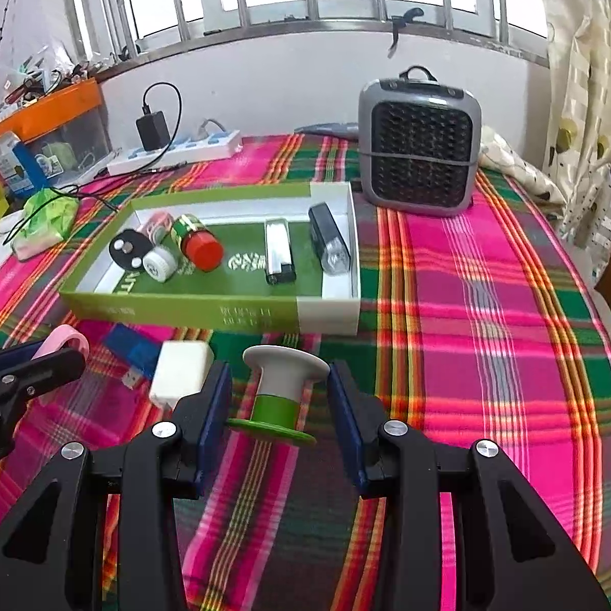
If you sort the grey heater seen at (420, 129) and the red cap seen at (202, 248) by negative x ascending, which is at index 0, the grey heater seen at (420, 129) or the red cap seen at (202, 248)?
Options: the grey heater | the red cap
the grey heater
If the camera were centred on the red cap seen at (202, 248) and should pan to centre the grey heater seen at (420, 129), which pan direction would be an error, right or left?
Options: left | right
left
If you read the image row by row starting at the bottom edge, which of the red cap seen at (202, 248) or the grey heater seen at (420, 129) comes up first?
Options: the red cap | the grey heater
the red cap
